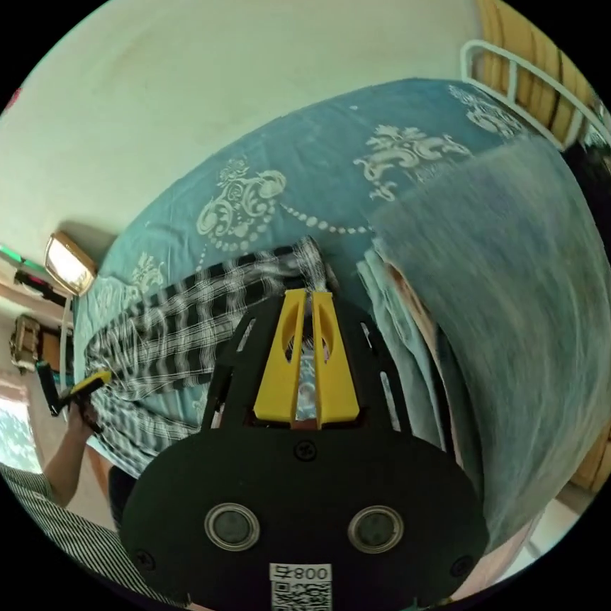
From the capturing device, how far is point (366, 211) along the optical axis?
0.839 ft

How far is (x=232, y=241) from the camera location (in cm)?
32.5

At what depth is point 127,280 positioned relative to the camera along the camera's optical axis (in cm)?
45.2

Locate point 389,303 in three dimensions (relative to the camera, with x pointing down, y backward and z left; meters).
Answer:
(-0.002, -0.197, -0.087)

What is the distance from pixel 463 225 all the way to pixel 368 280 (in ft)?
0.403

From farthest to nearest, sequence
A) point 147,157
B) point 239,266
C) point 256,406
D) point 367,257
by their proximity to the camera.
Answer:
point 147,157, point 239,266, point 367,257, point 256,406

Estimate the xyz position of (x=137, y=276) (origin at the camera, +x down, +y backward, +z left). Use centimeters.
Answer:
(-7.6, -43.3, 47.0)

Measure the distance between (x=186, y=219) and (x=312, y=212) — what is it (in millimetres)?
324

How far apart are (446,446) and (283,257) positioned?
0.956 ft

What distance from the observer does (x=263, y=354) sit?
0.077 meters

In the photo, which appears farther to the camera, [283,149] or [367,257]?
[283,149]

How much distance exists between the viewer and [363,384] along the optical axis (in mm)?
68

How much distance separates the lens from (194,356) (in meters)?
0.291

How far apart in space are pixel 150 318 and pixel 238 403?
17.50 inches

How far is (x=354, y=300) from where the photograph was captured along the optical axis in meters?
0.233

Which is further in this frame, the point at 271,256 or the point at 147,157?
the point at 147,157

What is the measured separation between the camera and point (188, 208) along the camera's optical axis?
40.9 cm

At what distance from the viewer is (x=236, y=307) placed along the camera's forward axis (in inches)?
11.21

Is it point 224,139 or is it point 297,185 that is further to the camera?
point 224,139

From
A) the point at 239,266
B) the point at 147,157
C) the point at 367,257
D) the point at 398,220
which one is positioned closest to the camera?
the point at 398,220

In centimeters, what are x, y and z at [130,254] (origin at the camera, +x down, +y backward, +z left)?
(-16.3, -48.5, 57.5)

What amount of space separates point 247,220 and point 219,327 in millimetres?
192

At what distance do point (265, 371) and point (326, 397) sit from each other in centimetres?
2.4
